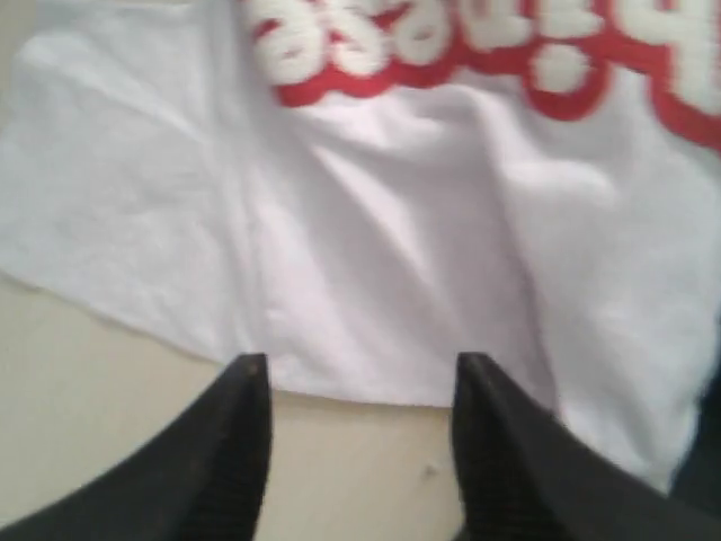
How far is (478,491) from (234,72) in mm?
250

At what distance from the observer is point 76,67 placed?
12.71 inches

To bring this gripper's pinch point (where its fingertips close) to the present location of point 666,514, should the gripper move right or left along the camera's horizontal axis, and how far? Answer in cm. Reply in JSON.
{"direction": "right", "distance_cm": 3.3}

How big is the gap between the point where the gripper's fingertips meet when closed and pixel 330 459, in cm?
17.2

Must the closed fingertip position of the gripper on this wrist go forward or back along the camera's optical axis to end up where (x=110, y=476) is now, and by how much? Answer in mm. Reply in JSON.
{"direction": "back", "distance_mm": 48}

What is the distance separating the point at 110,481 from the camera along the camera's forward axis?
7.0 cm

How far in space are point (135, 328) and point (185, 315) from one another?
1.20 inches

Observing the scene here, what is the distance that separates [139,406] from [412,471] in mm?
151

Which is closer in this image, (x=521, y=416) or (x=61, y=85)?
(x=521, y=416)

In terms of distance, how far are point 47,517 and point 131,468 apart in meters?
0.013

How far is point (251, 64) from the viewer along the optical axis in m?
0.292

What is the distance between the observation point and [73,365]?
1.014 ft

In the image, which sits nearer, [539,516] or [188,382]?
[539,516]

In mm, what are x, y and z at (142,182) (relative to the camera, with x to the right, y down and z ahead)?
(-121, -36, 313)

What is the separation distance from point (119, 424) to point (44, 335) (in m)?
0.067

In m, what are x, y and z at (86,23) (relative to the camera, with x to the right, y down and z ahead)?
(-0.156, -0.127, 0.320)

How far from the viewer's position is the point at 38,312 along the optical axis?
1.034 feet

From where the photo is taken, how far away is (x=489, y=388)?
99 millimetres

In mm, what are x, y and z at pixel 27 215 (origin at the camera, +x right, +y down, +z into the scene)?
(-196, -18, 332)

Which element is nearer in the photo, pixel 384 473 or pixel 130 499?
pixel 130 499

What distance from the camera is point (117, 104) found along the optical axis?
1.040ft

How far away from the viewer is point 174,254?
0.311m

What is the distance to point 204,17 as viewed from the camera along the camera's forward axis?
0.305m

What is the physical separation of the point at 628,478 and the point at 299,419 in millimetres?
223

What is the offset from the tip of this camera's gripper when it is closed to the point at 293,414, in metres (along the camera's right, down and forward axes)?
(-0.034, 0.053, 0.159)
